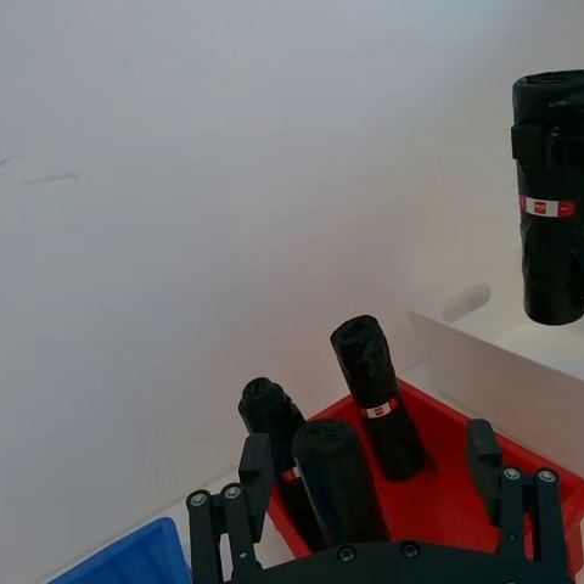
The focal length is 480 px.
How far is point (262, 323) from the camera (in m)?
0.523
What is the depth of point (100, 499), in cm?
47.5
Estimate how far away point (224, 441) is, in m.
0.528
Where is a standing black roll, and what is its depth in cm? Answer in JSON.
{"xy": [337, 479], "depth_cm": 27.4}
